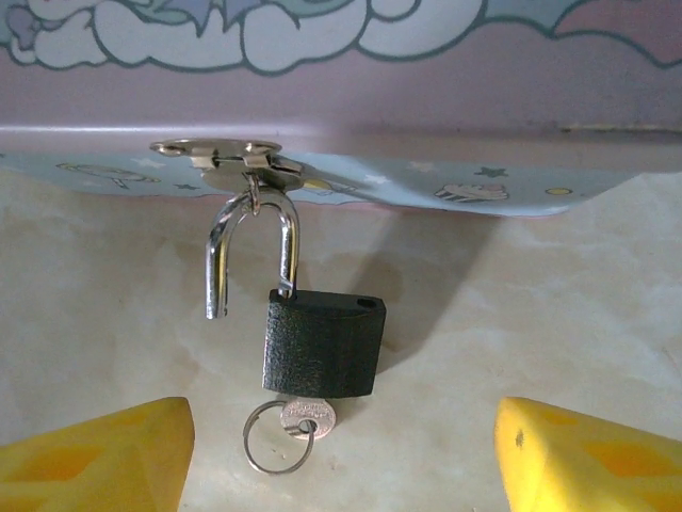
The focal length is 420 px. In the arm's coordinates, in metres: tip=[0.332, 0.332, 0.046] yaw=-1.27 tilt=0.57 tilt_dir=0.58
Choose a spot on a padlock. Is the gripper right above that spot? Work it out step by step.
Padlock: at (322, 345)
Where the gripper would land: (357, 396)
Gap right in the image ≈ -0.008 m
Gap up in the image ≈ 0.015 m
Image right, in the arm's axes = (cos(yaw), sin(yaw)) = (cos(-1.27), sin(-1.27)) = (0.296, -0.955)
Image up, in the arm's axes = (-sin(yaw), cos(yaw)) = (0.955, 0.296)
Move = gap right · image right + gap up · image up = -0.008 · (0.296, -0.955) + 0.015 · (0.955, 0.296) = (0.012, 0.012) m
New position = tip + move = (0.332, 0.332) + (0.012, 0.012) = (0.344, 0.344) m
Distance to move = √(0.012² + 0.012²) = 0.017 m
Lined up (within 0.02 m)? 0.017 < 0.02, so yes
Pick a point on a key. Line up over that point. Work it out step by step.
Key: at (308, 416)
Where the gripper would land: (357, 396)
Gap right in the image ≈ -0.018 m
Gap up in the image ≈ -0.009 m
Image right, in the arm's axes = (cos(yaw), sin(yaw)) = (cos(-1.27), sin(-1.27)) = (0.296, -0.955)
Image up, in the arm's axes = (-sin(yaw), cos(yaw)) = (0.955, 0.296)
Move = gap right · image right + gap up · image up = -0.018 · (0.296, -0.955) + (-0.009) · (0.955, 0.296) = (-0.014, 0.015) m
New position = tip + move = (0.332, 0.332) + (-0.014, 0.015) = (0.318, 0.347) m
Distance to move = √((-0.014)² + 0.015²) = 0.021 m
Already lined up (within 0.02 m)? 0.021 ≥ 0.02, so no
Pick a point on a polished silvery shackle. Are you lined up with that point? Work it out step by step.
Polished silvery shackle: at (217, 267)
Where the gripper would land: (357, 396)
Gap right in the image ≈ -0.026 m
Gap up in the image ≈ 0.034 m
Image right, in the arm's axes = (cos(yaw), sin(yaw)) = (cos(-1.27), sin(-1.27)) = (0.296, -0.955)
Image up, in the arm's axes = (-sin(yaw), cos(yaw)) = (0.955, 0.296)
Move = gap right · image right + gap up · image up = -0.026 · (0.296, -0.955) + 0.034 · (0.955, 0.296) = (0.025, 0.035) m
New position = tip + move = (0.332, 0.332) + (0.025, 0.035) = (0.357, 0.367) m
Distance to move = √(0.025² + 0.035²) = 0.043 m
Lined up (within 0.02 m)? 0.043 ≥ 0.02, so no
